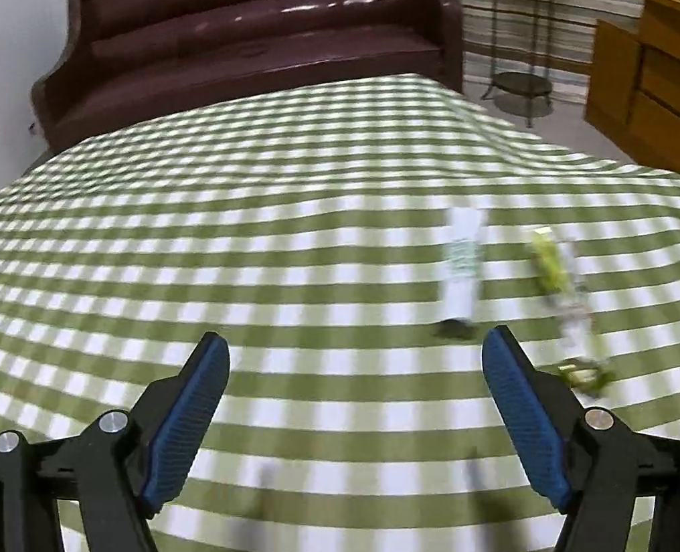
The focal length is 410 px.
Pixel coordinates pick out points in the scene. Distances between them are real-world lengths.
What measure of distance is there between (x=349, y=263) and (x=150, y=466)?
0.182 metres

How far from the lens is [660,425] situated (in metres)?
0.138

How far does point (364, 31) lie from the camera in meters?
1.626

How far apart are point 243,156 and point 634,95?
60.55 inches

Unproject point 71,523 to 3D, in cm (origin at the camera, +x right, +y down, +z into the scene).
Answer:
(-12.3, 11.8, 13.3)

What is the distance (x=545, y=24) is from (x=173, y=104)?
169.7cm

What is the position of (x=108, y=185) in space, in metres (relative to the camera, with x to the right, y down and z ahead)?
(-0.232, -0.084, 0.356)

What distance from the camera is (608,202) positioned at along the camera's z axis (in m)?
0.244

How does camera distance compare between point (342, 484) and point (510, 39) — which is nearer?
point (342, 484)

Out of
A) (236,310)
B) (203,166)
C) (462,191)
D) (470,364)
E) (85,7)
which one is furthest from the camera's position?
(85,7)

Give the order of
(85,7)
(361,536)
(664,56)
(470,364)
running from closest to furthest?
(361,536) → (470,364) → (664,56) → (85,7)

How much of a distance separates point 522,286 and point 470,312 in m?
0.040

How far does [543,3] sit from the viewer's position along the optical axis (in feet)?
4.622

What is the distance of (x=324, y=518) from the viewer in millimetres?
140

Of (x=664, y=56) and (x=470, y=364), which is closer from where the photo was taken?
(x=470, y=364)

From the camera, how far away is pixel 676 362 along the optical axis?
0.516ft

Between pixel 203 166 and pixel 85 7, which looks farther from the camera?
pixel 85 7

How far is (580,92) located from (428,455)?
2.078m

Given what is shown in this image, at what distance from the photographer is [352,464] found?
0.512 ft

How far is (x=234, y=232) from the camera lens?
270mm

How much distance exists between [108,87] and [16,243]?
169.2cm

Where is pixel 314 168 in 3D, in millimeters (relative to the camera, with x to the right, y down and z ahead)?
(-22, -92, 345)

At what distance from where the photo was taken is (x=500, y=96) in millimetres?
1692
